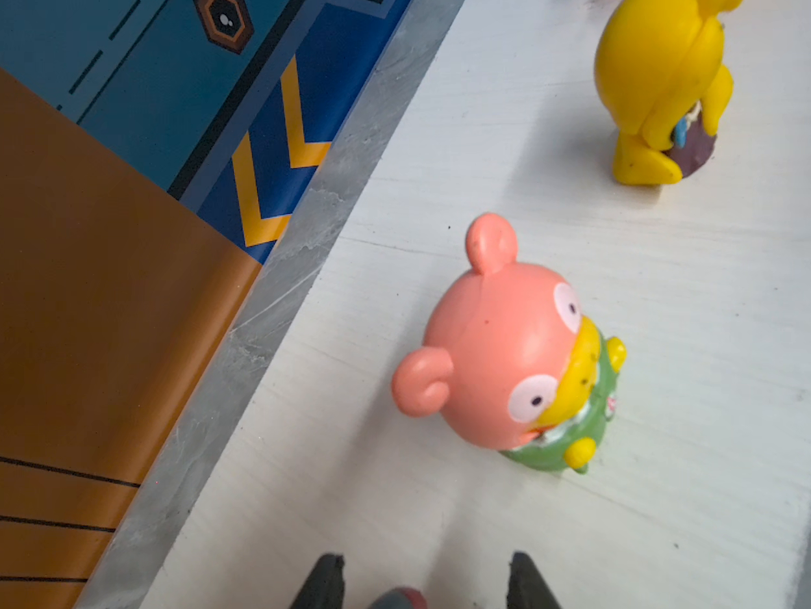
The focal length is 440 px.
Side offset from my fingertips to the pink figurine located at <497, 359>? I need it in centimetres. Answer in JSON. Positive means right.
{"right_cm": 1.6}
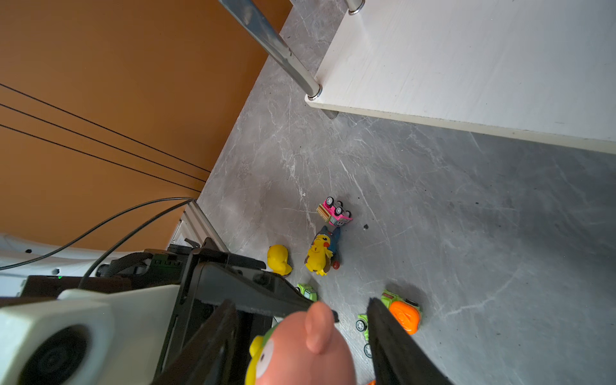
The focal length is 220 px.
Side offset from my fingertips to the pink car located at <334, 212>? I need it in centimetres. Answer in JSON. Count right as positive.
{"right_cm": 5.5}
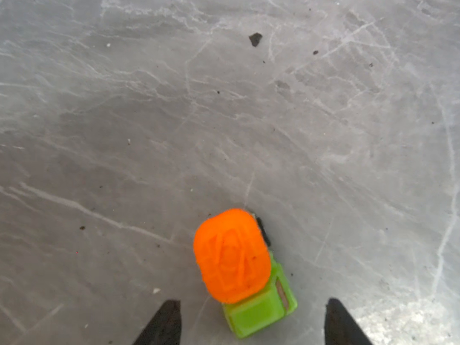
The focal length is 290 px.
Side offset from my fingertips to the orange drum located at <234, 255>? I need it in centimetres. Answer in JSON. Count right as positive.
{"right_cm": -0.6}
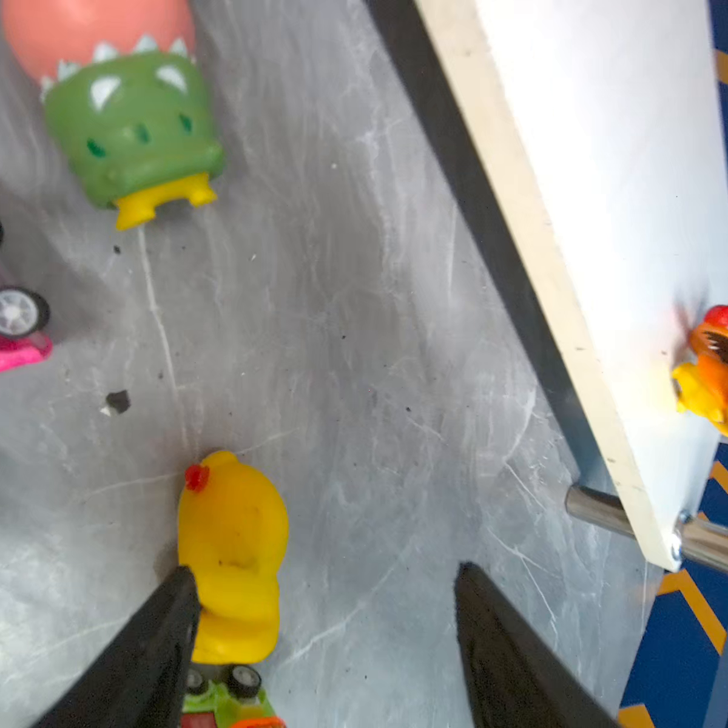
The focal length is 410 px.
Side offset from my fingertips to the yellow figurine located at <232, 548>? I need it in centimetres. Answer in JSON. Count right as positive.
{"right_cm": -2.7}
